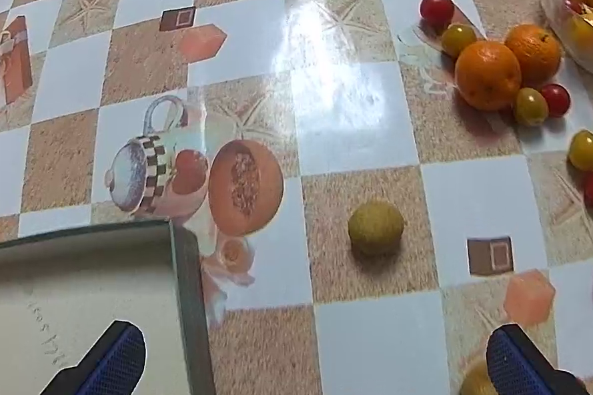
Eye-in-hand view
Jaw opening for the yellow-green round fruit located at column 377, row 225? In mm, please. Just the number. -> 26
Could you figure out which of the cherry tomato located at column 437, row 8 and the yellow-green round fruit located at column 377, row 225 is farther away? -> cherry tomato
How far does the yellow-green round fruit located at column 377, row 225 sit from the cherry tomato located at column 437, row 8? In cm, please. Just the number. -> 14.0
